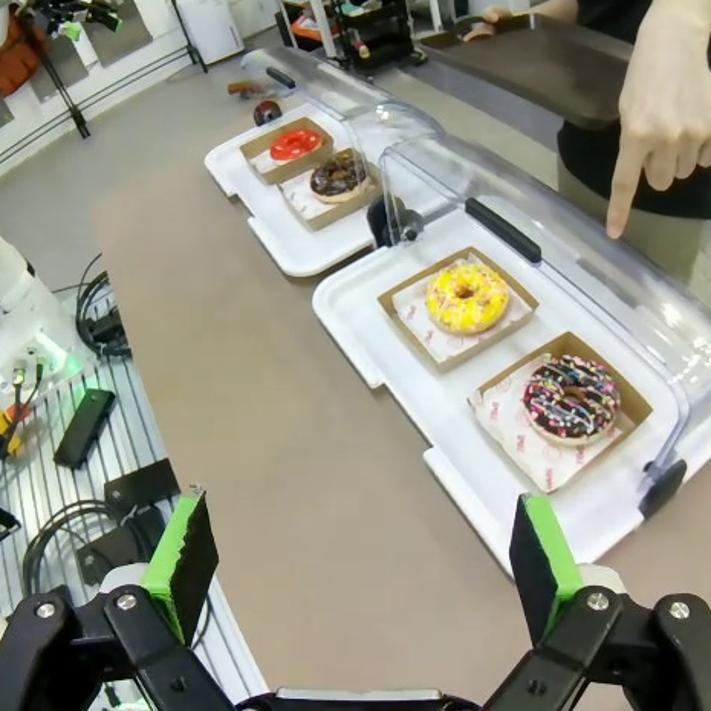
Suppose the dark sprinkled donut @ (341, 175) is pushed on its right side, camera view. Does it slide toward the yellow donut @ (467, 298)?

No

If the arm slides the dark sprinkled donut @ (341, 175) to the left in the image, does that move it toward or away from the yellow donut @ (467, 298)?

Away from

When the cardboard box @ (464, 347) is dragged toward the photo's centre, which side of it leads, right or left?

Left

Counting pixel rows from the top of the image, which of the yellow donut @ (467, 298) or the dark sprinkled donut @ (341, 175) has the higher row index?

The yellow donut

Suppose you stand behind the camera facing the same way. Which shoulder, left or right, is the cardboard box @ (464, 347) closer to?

Right

